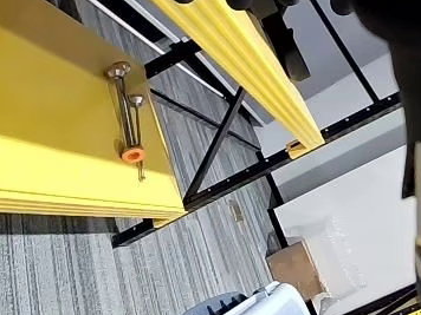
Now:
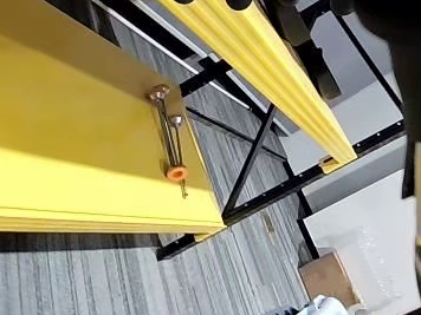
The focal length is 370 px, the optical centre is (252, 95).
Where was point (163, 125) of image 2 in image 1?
[122, 105]
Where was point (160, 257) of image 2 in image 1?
[116, 244]
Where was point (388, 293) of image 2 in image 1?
[353, 281]
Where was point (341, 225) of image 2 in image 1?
[311, 215]
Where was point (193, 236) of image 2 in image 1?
[151, 222]
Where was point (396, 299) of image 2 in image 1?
[361, 287]
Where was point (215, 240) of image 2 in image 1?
[179, 226]
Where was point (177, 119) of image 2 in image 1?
[138, 99]
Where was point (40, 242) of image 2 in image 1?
out of view
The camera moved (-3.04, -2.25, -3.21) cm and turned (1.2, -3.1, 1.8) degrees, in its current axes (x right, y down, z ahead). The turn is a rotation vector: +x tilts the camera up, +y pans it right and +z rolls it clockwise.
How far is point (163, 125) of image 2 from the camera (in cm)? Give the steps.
Match in image 1: (122, 105)
Lens distortion: small
Corrected for the turn = (122, 105) rotated by (-1.2, 3.1, -1.8) degrees = (144, 116)
Parallax in x = 144 - 163 = -19 px
Pixels from centre = 144 - 252 = -108 px
Depth = (focal length * move right - pixels from centre * move ahead) / parallax = (370 * (-3.04) - (-108) * (-3.21)) / (-19) = (-1124.8 - 346.68) / (-19) = -1471.48 / (-19) = 77.4 cm
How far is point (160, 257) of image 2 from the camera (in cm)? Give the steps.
Match in image 1: (116, 244)
Lens distortion: small
Corrected for the turn = (116, 244) rotated by (-1.2, 3.1, -1.8) degrees = (142, 254)
Parallax in x = 142 - 160 = -18 px
Pixels from centre = 142 - 252 = -110 px
Depth = (focal length * move right - pixels from centre * move ahead) / parallax = (370 * (-3.04) - (-110) * (-3.21)) / (-18) = (-1124.8 - 353.1) / (-18) = -1477.9 / (-18) = 82.1 cm
